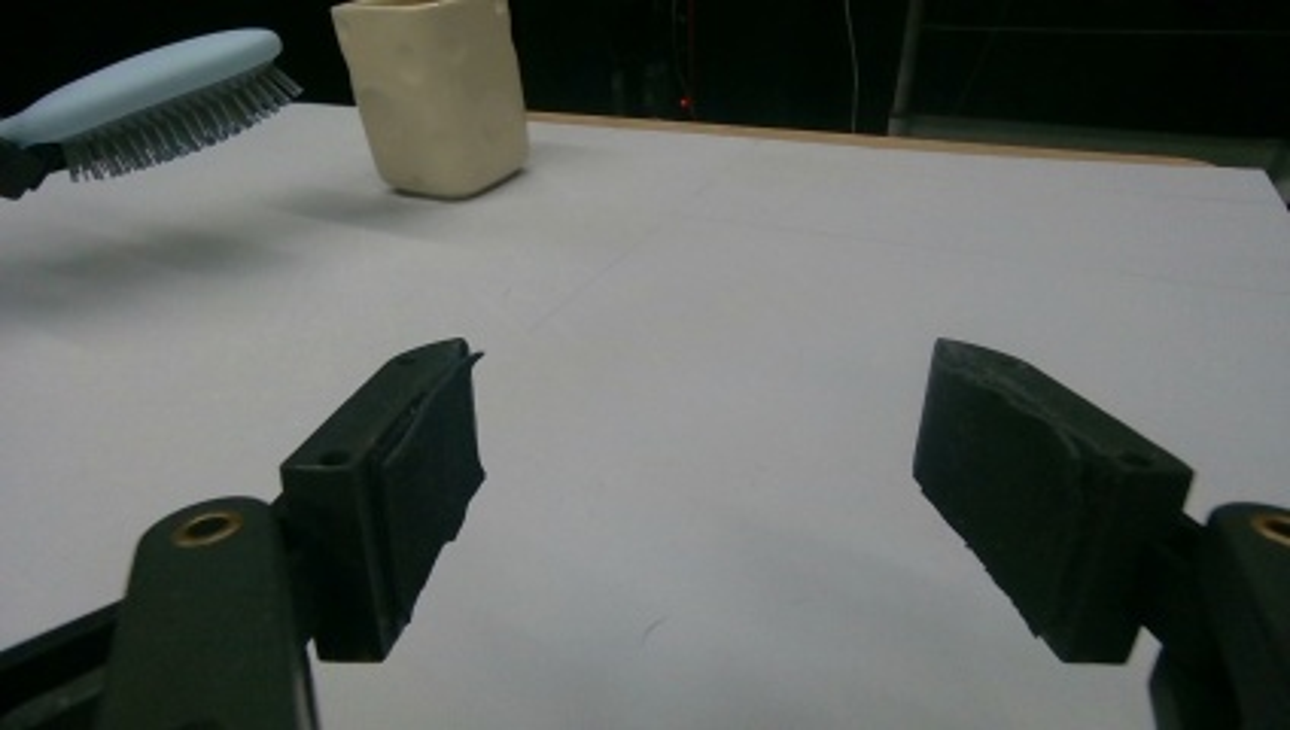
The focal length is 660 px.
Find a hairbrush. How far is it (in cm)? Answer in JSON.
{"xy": [144, 92], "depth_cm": 29.6}
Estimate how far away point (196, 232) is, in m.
0.390
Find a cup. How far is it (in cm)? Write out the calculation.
Position in the image: (433, 89)
Edges: (356, 108), (518, 81)
Size in pixels = √((518 − 356)² + (108 − 81)²) = 164 px
Real size ≈ 9.7 cm
Depth = focal length × real size ÷ size in pixels = 660 × 9.7 ÷ 164 = 39.0 cm
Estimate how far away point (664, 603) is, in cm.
16.1
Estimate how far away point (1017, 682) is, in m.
0.140
